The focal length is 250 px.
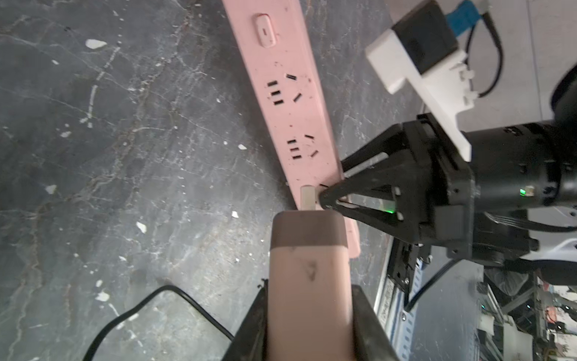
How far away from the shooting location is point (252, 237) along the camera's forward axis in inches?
8.21

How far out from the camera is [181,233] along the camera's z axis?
0.569 ft

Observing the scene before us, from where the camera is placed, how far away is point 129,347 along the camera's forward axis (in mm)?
155

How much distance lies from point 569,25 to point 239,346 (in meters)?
0.602

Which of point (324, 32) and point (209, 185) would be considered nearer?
point (209, 185)

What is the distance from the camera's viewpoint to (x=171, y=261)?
17.0 cm

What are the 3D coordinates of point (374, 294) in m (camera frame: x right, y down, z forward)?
(0.115, 0.140, 0.330)

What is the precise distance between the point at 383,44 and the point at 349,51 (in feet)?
0.659

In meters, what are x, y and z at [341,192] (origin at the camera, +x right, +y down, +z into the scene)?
(0.040, 0.008, 0.181)

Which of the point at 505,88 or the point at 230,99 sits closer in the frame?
the point at 230,99

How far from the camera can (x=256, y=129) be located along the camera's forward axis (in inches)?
8.37

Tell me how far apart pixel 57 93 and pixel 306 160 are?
0.146 m

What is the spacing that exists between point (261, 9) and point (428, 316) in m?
0.511

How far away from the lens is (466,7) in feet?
0.403

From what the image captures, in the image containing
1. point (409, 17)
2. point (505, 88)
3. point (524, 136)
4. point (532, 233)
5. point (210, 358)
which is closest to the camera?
point (409, 17)

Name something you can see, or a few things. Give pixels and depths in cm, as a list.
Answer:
- pink adapter [308, 296]: 7.5 cm
- pink strip [286, 76]: 16.3 cm

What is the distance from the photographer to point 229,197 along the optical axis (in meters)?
0.196

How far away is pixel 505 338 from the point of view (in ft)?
2.511
